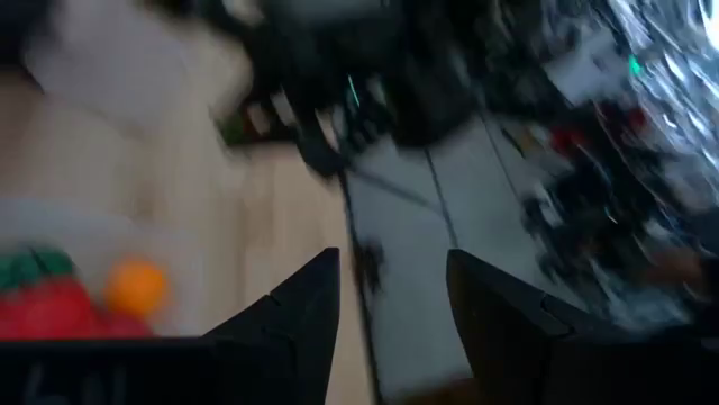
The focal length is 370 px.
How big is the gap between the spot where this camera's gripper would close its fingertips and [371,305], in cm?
51.9

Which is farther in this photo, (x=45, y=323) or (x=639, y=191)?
(x=639, y=191)

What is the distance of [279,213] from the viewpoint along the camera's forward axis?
0.574 m

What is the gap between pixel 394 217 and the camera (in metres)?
2.388

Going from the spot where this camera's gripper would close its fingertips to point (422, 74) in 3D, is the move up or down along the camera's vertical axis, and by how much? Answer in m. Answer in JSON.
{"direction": "up", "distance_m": 0.125}

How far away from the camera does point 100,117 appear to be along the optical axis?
0.450 metres

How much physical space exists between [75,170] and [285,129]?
274 millimetres

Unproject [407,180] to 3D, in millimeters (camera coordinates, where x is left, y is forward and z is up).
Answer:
(-340, 2750, 193)

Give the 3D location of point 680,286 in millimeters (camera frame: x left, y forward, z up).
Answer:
(-2020, 2287, -508)

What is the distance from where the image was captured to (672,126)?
8.336 feet

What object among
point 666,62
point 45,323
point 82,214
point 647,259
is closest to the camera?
point 45,323

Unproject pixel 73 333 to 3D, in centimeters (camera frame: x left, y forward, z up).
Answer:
(21.3, 26.6, -9.4)

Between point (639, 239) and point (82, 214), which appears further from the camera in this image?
point (639, 239)

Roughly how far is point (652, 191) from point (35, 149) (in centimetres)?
315.6

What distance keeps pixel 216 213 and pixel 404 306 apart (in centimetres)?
170.3

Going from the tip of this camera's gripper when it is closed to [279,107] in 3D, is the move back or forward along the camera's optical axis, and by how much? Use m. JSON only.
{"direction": "forward", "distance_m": 0.211}

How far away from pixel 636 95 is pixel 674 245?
113.3 centimetres

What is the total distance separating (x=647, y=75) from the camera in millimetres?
2657

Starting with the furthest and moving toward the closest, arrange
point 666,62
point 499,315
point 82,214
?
point 666,62
point 82,214
point 499,315

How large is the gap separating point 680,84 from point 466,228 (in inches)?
71.08

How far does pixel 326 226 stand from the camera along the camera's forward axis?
632 millimetres

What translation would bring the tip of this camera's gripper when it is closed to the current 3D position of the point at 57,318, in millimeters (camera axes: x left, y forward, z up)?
(230, 151, -62)

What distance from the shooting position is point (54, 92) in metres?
0.424

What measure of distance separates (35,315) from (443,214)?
9.064 feet

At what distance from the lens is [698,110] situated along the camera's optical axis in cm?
249.5

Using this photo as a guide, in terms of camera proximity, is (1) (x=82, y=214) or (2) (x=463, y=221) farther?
(2) (x=463, y=221)

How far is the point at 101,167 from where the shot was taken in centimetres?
42.2
